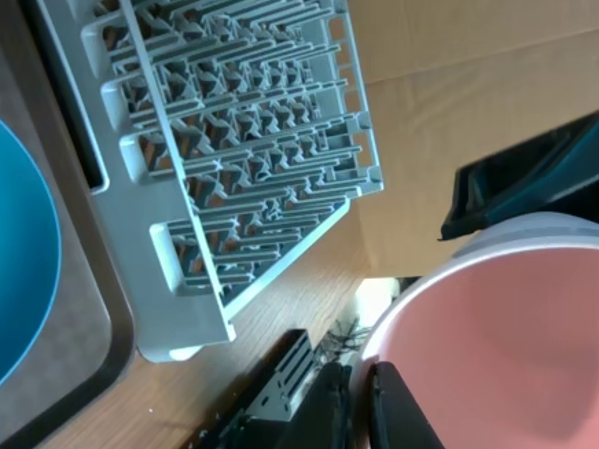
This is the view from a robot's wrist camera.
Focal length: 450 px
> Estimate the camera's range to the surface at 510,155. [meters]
The depth is 0.171 meters.
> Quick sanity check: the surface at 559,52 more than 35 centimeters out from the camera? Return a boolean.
True
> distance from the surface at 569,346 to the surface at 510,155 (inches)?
Estimated: 3.3 inches.
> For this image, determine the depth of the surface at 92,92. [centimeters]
Looks like 34.9 centimeters.
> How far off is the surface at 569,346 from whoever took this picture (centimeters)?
Approximately 11.6 centimeters.
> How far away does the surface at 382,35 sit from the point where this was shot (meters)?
I'd say 0.805 meters.
